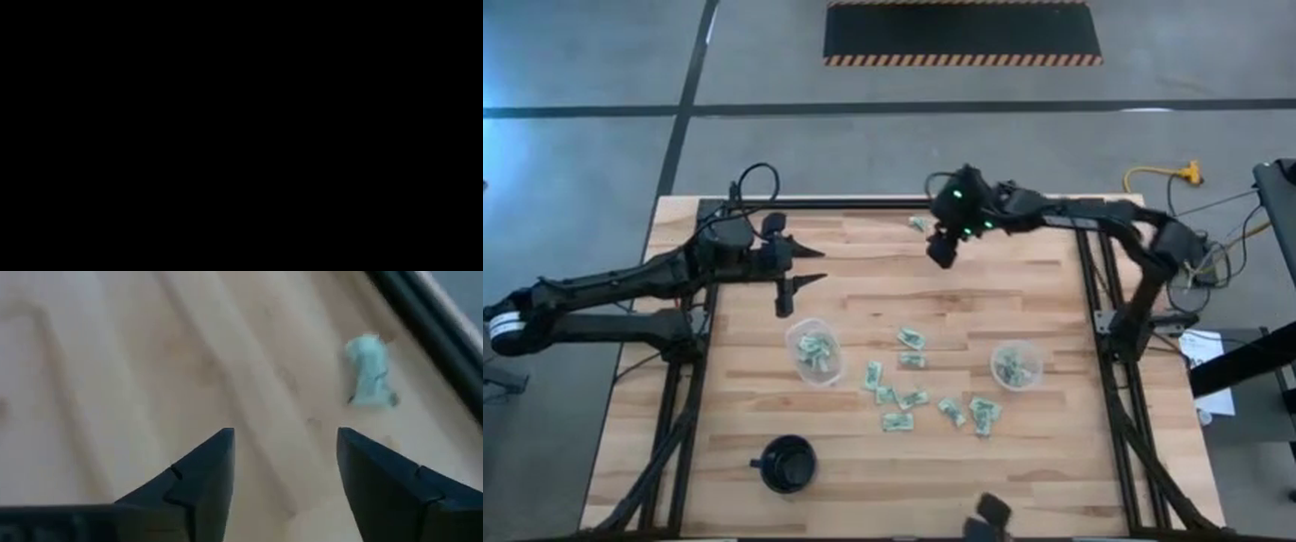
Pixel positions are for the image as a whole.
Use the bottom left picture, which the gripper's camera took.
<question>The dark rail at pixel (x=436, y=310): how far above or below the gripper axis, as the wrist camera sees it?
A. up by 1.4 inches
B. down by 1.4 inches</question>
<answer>A</answer>
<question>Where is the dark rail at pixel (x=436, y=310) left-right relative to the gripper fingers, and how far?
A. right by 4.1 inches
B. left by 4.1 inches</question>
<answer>A</answer>
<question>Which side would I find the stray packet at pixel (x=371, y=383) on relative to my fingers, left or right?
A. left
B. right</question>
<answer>B</answer>
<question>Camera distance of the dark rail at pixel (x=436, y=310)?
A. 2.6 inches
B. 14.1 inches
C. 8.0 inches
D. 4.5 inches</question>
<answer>C</answer>
